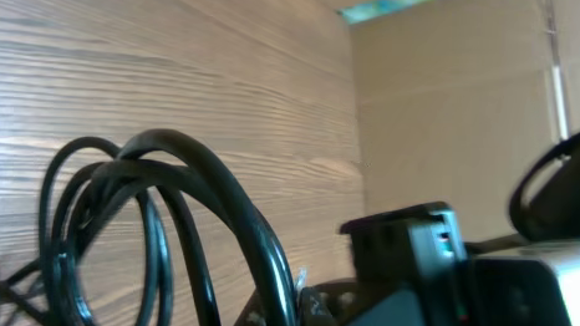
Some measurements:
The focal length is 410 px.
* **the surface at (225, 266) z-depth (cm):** 59.1
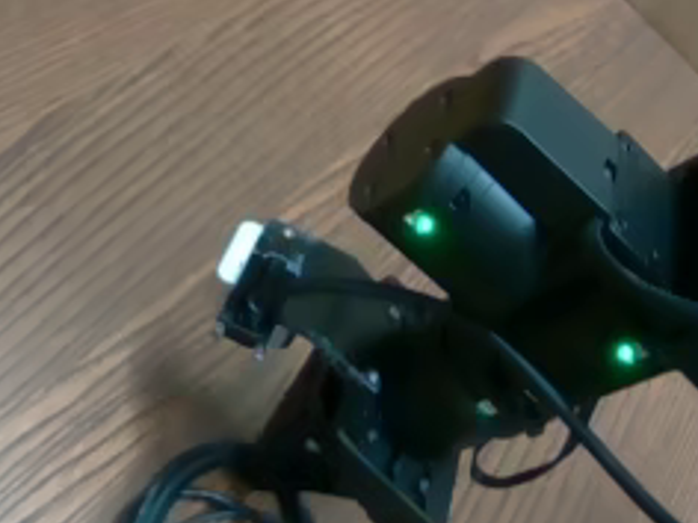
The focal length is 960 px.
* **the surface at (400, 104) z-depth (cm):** 69.2
